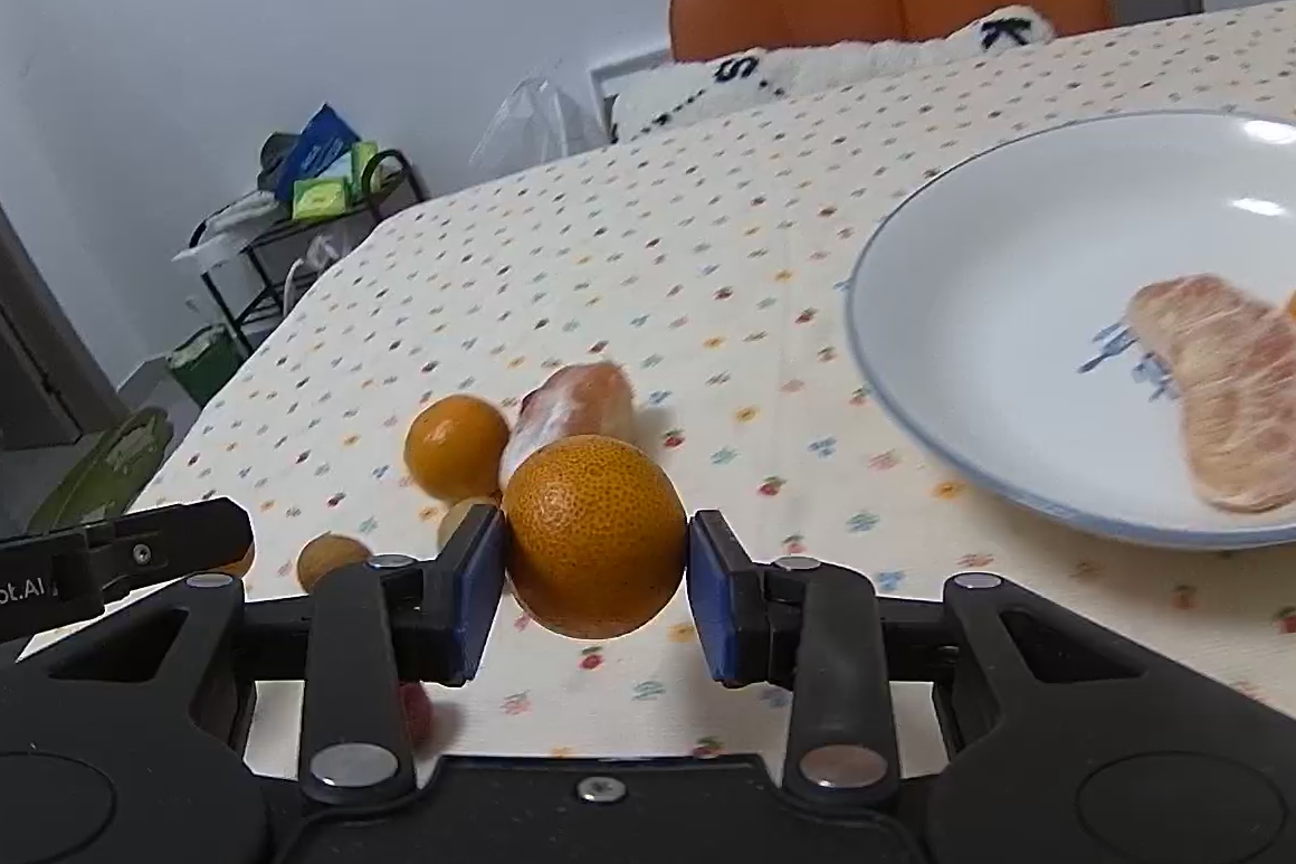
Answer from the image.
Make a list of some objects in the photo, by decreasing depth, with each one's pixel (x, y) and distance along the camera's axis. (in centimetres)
green cushion: [102, 485]; 218.2 cm
clear plastic bag: [539, 123]; 165.4 cm
peeled pomelo segment: [597, 398]; 26.7 cm

